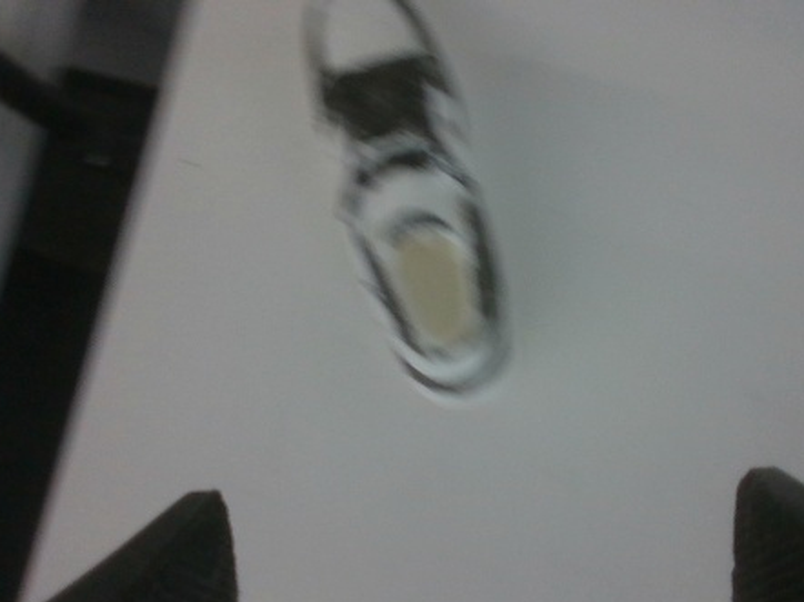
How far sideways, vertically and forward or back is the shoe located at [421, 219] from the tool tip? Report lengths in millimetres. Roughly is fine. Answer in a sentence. Shift 19 mm to the left, 4 mm up and 185 mm forward.
